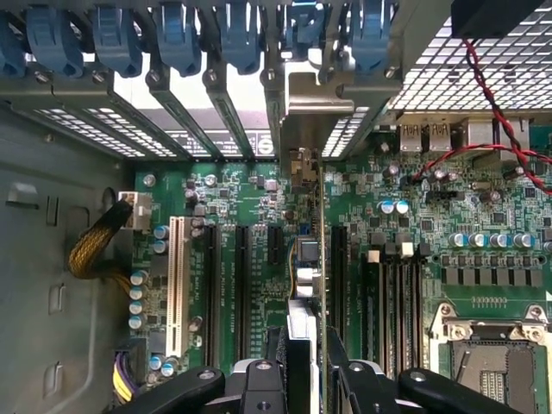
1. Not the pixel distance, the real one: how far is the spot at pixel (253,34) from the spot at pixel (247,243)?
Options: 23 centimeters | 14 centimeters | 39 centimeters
14 centimeters
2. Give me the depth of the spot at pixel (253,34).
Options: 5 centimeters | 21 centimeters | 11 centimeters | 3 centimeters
11 centimeters
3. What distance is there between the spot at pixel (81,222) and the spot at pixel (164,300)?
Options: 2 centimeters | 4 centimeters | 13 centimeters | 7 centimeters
7 centimeters
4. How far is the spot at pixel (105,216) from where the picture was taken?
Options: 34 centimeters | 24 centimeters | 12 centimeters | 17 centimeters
17 centimeters
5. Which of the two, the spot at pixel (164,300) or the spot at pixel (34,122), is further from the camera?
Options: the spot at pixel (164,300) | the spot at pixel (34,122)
the spot at pixel (164,300)
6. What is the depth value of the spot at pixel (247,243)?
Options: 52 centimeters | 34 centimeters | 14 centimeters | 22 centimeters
22 centimeters
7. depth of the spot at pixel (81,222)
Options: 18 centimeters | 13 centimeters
18 centimeters
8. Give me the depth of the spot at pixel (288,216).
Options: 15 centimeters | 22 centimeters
22 centimeters
